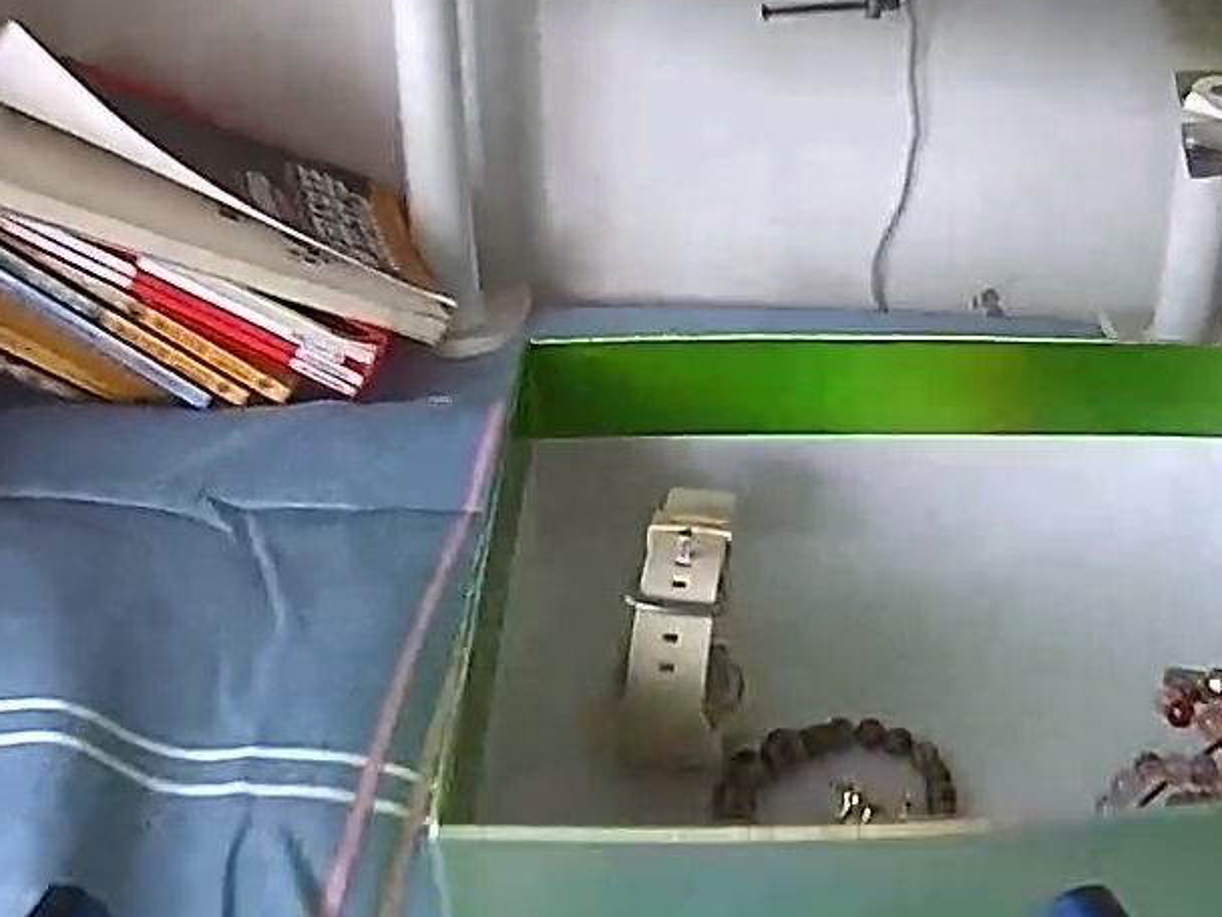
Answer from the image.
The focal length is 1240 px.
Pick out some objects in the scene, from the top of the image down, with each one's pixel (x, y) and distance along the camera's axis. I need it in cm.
- white watch: [680, 682]; 29.4 cm
- dark bead bracelet: [750, 771]; 31.6 cm

